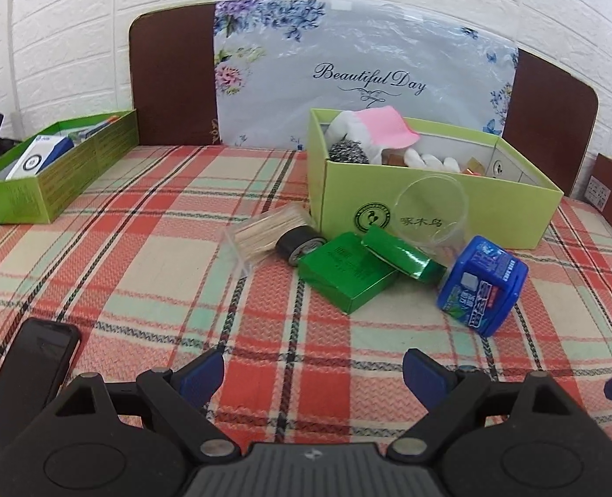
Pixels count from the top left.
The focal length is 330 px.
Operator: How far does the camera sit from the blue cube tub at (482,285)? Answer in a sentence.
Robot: Measured from the camera, the blue cube tub at (482,285) is 21.3 centimeters away.
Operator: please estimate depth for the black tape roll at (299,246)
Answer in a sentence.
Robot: The black tape roll at (299,246) is at a depth of 27.2 centimeters.
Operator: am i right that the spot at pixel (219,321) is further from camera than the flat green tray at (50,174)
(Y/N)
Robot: N
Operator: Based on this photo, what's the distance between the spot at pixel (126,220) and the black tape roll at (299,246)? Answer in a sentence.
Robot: The distance from the spot at pixel (126,220) to the black tape roll at (299,246) is 20.8 centimeters.
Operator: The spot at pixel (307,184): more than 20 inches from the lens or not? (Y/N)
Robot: N
